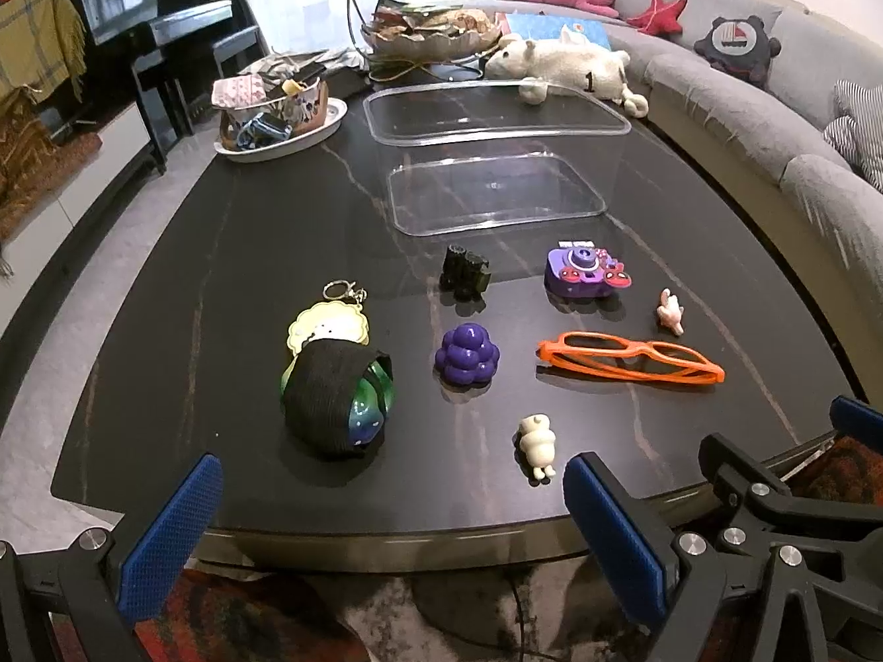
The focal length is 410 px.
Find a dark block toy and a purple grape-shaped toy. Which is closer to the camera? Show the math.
Dark block toy: at (464, 270), depth ≈ 28.9 cm
Purple grape-shaped toy: at (466, 353), depth ≈ 23.9 cm
Compare the depths: 23.9 < 28.9
Answer: purple grape-shaped toy
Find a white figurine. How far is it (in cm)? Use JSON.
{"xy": [537, 442], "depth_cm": 20.5}
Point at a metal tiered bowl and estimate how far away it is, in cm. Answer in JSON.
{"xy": [430, 32], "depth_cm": 57.8}
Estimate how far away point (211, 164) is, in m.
0.540
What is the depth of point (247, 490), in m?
0.222
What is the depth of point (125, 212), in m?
1.405
